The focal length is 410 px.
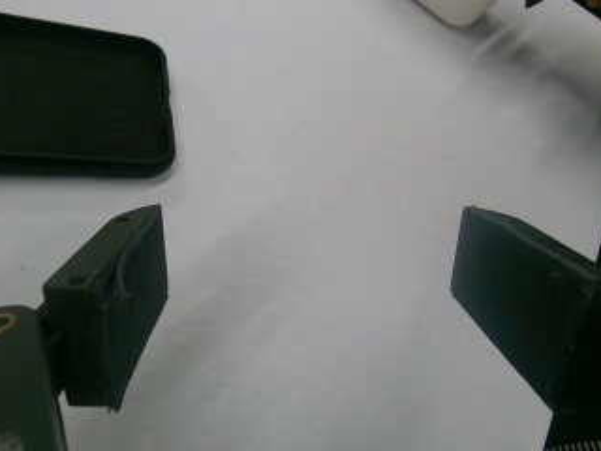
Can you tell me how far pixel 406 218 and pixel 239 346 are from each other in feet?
0.361

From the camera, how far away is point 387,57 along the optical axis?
11.11 inches

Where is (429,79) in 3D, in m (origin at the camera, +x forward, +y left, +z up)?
(0.286, -0.087, 0.100)

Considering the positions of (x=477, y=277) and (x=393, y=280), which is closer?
(x=477, y=277)

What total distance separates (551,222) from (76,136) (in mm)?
262

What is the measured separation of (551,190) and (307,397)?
21.8cm

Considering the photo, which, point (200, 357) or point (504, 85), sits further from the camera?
point (504, 85)

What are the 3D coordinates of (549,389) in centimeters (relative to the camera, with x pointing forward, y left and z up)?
(7.7, -4.5, -3.0)

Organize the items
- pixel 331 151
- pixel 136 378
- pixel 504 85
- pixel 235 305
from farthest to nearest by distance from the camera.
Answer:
pixel 504 85
pixel 331 151
pixel 235 305
pixel 136 378

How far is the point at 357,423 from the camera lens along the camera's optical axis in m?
0.149

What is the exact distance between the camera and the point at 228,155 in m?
0.189

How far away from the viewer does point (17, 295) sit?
0.126 meters

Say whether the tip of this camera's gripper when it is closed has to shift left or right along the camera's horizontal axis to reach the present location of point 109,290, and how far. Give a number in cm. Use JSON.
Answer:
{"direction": "left", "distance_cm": 3.4}

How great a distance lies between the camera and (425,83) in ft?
0.924

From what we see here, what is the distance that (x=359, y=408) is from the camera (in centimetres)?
15.3

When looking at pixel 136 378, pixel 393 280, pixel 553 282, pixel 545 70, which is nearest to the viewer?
pixel 553 282

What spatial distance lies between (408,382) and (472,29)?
12.13 inches

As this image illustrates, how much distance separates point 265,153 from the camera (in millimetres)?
198

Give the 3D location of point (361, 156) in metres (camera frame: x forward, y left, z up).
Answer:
(0.222, -0.032, 0.037)

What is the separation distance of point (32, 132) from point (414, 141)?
0.642 feet

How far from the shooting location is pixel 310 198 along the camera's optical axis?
0.638 feet

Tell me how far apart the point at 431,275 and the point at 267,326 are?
0.087m

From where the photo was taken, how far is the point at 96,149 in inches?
6.30

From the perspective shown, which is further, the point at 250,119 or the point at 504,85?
the point at 504,85

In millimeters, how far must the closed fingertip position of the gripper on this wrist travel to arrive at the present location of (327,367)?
68

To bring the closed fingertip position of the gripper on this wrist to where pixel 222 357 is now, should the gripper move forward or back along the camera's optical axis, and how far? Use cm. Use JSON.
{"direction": "forward", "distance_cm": 3.0}

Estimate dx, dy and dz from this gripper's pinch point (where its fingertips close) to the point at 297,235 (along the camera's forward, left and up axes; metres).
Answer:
(0.069, 0.003, -0.003)
